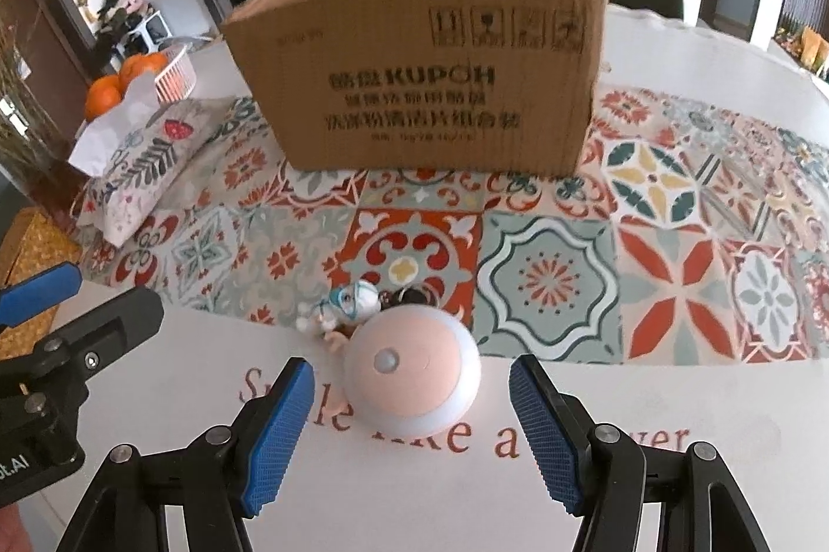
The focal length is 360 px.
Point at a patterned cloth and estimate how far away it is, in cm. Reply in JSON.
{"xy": [706, 236], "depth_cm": 20.2}
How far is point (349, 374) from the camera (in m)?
0.179
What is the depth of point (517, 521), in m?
0.147
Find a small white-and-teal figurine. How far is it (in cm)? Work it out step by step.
Location: (350, 305)
Endpoints: (330, 291), (343, 325)
Size in pixels = sqrt((343 - 330)^2 + (325 - 291)^2) = 36 px
True size: about 2.1 cm
Distance from the camera = focal length * true size / size in pixels = 360 * 2.1 / 36 = 21.0 cm
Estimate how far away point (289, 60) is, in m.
0.195
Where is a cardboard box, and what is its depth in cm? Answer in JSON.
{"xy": [452, 53], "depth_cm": 17.7}
